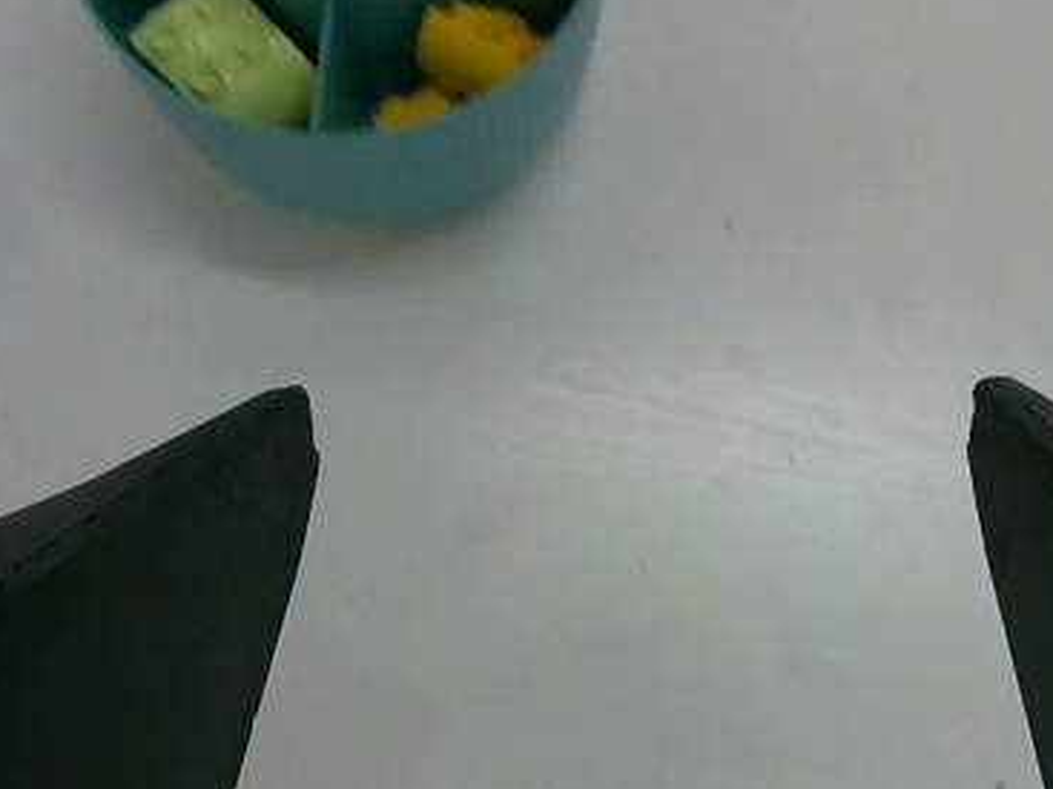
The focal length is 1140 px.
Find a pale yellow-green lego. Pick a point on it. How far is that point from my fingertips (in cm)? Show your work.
Where the fingertips would meet: pixel (640, 408), depth ≈ 14.9 cm
Pale yellow-green lego: pixel (210, 44), depth ≈ 31.4 cm
Forward = object depth - fingertip depth = 31.4 - 14.9 = 16.5 cm
Right of the fingertips ≈ -12.5 cm
Down from the fingertips ≈ -7.9 cm
Distance = √(forward² + right² + down²) = √(16.5² + (-12.5)² + (-7.9)²) = 22.2 cm
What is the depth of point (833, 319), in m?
0.39
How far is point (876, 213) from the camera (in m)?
0.41
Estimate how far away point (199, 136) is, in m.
0.31
